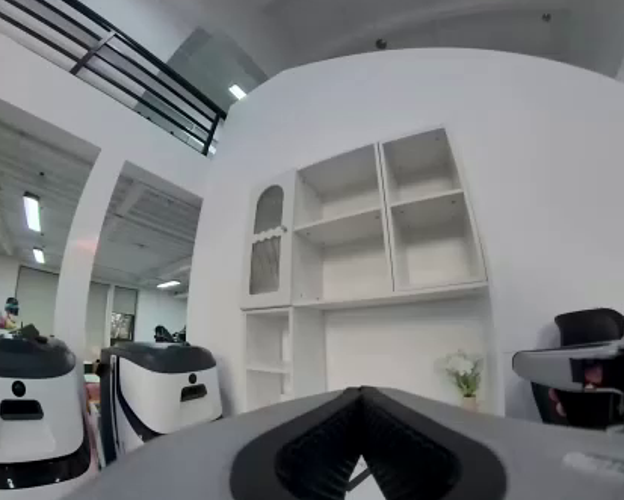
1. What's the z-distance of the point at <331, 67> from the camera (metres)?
1.77 meters
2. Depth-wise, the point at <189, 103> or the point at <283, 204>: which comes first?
the point at <283, 204>
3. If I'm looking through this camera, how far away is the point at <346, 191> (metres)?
1.20 meters
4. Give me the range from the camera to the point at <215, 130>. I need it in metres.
2.59 meters
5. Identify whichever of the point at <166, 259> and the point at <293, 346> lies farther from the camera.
the point at <166, 259>
